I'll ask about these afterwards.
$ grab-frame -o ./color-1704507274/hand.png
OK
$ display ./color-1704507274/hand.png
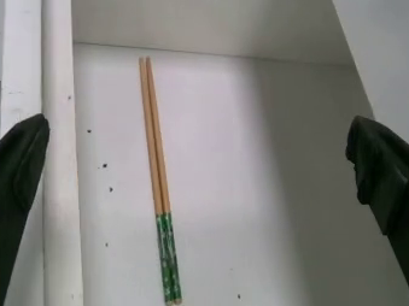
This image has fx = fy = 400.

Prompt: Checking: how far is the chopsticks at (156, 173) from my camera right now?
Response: 14 inches or so.

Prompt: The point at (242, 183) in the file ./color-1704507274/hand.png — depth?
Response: It's 15 inches away.

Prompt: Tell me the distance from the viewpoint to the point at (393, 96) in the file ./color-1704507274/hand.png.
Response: The depth is 9 inches.

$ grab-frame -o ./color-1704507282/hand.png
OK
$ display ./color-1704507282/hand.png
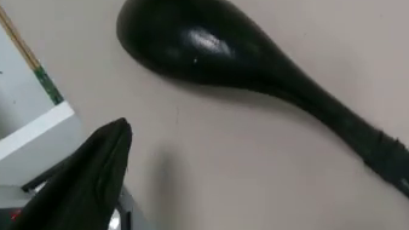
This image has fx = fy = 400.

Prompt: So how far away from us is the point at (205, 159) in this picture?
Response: Around 6 inches.

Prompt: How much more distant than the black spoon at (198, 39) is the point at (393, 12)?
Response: 1 inch behind.

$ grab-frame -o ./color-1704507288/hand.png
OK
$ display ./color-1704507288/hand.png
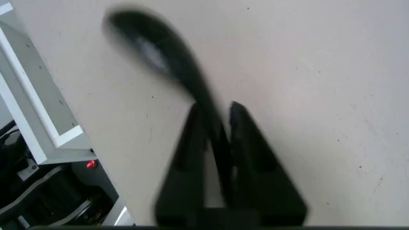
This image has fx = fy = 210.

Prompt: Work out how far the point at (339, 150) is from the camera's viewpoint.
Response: It's roughly 4 inches from the lens.

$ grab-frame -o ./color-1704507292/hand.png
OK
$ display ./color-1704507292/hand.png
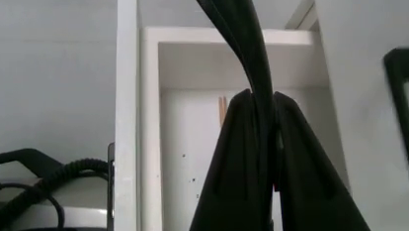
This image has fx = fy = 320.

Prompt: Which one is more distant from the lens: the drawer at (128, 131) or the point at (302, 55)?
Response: The point at (302, 55) is more distant.

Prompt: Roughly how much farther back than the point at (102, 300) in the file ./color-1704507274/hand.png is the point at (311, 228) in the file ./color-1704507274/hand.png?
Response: It's 3 inches farther away.

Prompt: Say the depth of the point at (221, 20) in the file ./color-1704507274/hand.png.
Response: About 15 inches.

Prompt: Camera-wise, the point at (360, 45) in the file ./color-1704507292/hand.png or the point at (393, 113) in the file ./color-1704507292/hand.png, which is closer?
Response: Pretty sure it's the point at (393, 113) in the file ./color-1704507292/hand.png.

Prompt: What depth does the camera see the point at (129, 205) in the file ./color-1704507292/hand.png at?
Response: I'd estimate 10 inches.

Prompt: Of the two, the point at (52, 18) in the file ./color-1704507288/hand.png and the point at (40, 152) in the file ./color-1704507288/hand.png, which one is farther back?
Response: The point at (40, 152) in the file ./color-1704507288/hand.png, it's more distant.

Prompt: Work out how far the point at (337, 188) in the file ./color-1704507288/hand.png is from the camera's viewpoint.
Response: That's 4 inches.

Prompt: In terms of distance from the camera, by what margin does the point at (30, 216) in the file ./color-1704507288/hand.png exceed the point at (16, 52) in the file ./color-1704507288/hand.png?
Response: by 7 inches

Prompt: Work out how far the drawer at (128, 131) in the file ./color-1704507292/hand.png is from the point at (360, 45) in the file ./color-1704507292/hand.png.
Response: The distance is about 8 inches.

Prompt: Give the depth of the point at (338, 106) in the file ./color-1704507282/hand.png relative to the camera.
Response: Around 6 inches.

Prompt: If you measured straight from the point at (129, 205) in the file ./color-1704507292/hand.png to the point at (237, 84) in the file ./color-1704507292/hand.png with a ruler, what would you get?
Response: My estimate is 10 inches.

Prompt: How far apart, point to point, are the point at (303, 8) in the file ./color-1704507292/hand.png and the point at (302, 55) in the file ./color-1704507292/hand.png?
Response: My estimate is 2 inches.

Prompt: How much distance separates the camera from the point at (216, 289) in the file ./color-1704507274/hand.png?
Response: Looks like 13 inches.

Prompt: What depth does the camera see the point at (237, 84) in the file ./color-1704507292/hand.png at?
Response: Close to 18 inches.

